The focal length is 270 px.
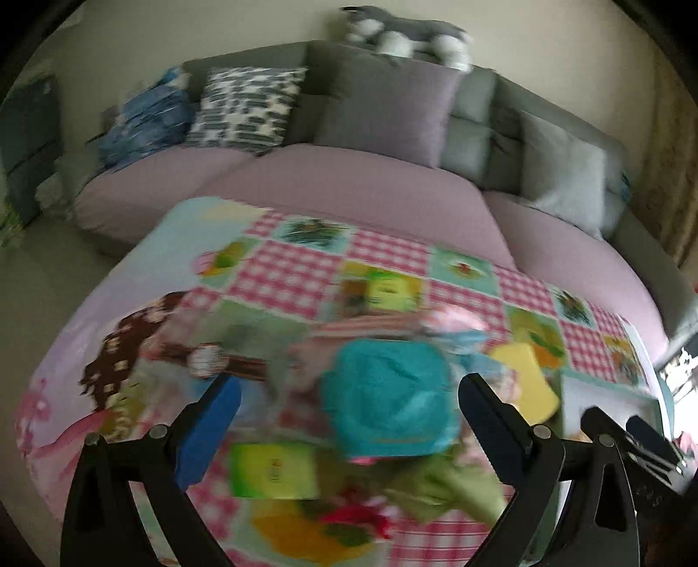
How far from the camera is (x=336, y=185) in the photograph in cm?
57.8

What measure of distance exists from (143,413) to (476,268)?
49.7 cm

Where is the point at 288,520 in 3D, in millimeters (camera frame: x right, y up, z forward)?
(-47, -175, 155)

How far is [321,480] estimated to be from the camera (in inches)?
7.24

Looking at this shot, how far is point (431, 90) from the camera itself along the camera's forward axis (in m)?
0.61

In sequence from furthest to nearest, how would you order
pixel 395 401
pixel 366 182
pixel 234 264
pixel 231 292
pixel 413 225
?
pixel 366 182 → pixel 413 225 → pixel 234 264 → pixel 231 292 → pixel 395 401

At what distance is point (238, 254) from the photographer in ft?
1.18

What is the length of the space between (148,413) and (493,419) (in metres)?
0.28

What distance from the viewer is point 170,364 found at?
17.3 centimetres

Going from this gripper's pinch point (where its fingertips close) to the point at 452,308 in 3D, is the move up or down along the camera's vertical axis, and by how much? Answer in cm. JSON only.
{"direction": "up", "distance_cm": 2.7}

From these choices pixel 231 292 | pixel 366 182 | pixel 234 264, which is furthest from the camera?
pixel 366 182

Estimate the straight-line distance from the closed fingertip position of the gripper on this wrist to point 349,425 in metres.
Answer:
0.04

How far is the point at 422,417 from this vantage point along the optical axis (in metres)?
0.15

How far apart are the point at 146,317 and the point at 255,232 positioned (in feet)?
0.71

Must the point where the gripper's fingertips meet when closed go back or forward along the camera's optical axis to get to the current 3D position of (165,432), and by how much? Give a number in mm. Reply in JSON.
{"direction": "back", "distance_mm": 69}

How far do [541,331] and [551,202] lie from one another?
63.2cm

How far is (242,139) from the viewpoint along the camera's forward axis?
770mm

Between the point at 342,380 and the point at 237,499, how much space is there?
14.3 centimetres

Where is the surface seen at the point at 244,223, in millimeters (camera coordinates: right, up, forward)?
(-174, 129, 418)

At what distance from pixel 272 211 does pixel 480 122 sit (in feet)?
2.93

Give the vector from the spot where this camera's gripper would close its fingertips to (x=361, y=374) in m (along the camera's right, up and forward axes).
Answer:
(0.009, -0.012, 0.032)

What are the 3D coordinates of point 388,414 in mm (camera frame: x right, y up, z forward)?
(24, -67, 145)

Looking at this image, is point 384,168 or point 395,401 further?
point 384,168

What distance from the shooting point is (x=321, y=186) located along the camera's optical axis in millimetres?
571

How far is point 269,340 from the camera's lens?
274mm

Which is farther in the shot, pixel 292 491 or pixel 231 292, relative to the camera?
pixel 231 292

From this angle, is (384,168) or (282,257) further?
(384,168)
